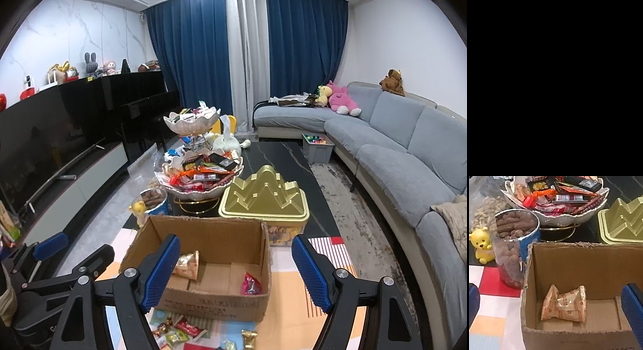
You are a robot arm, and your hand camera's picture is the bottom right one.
the mat seen at (472, 341) distance to camera (centimetres): 34
estimated depth of the gold-and-orange snack packet seen at (564, 303) (centimetres): 35
estimated 3D distance, the two-tier dish seen at (556, 200) to the gold-and-orange snack packet seen at (564, 303) (centimetres): 25
